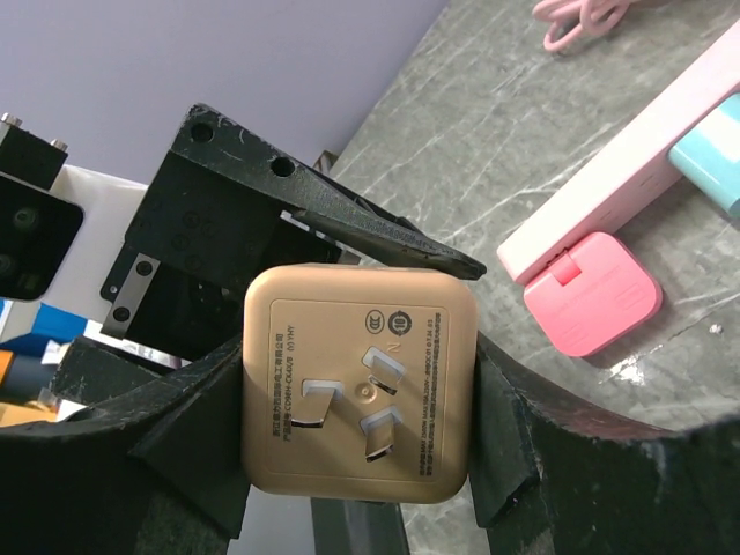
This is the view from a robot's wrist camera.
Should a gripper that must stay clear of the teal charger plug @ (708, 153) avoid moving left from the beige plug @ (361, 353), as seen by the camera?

no

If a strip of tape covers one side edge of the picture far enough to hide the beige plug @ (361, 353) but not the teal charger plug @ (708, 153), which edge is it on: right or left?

left

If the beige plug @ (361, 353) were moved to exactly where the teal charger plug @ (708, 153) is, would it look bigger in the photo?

no

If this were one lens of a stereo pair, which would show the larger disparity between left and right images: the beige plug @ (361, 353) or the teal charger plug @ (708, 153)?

the beige plug

